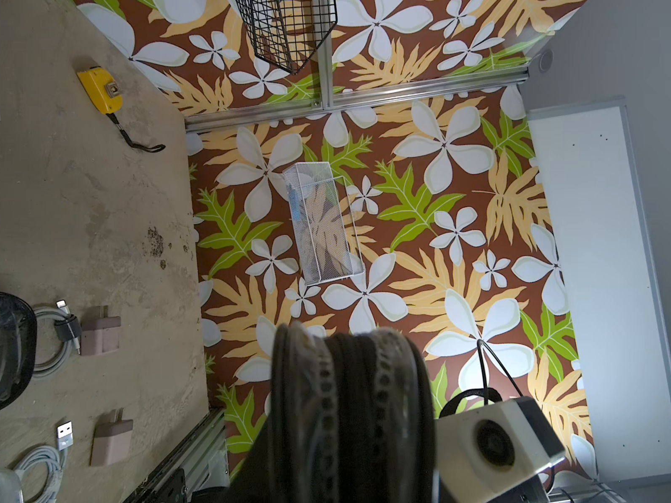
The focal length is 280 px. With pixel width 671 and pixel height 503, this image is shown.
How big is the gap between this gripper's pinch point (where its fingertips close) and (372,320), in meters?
0.667

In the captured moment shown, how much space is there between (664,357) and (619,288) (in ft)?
0.655

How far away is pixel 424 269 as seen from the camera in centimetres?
75.1

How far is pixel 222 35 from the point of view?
21.51 inches

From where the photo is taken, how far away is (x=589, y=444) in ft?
2.335

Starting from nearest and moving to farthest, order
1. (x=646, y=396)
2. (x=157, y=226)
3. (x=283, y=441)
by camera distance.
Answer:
(x=283, y=441)
(x=157, y=226)
(x=646, y=396)

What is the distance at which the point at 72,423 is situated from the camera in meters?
0.351

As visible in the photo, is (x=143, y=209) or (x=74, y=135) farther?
(x=143, y=209)

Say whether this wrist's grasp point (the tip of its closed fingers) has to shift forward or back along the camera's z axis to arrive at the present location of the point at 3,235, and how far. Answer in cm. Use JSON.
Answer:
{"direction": "forward", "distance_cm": 20.4}

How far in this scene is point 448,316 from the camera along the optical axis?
0.739 m

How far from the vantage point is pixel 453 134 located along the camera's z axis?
0.792 metres

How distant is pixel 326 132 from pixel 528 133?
566mm

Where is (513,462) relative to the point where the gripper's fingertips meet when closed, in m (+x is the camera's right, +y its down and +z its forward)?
(0.092, 0.052, 0.050)

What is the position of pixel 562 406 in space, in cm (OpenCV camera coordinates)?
(57.3, 36.6, 71.8)

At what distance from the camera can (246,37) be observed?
0.558 metres

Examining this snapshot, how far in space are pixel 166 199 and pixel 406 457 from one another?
680mm

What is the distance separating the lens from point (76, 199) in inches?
15.41

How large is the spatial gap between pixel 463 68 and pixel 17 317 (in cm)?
95.8

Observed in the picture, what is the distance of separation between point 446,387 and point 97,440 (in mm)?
702

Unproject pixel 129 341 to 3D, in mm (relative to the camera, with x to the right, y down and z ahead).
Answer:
(-335, 138, 459)

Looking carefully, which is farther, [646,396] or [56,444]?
[646,396]

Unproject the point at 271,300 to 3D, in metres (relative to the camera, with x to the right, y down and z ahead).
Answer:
(-0.174, 0.124, 0.763)

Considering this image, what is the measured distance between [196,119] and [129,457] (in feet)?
2.388

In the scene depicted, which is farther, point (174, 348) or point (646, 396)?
point (646, 396)

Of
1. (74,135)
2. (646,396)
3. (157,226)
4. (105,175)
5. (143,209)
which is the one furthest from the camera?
(646,396)

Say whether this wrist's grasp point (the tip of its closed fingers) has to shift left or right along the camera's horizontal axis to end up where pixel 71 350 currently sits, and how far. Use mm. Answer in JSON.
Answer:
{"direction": "left", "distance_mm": 330}

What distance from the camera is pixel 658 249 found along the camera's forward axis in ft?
2.538
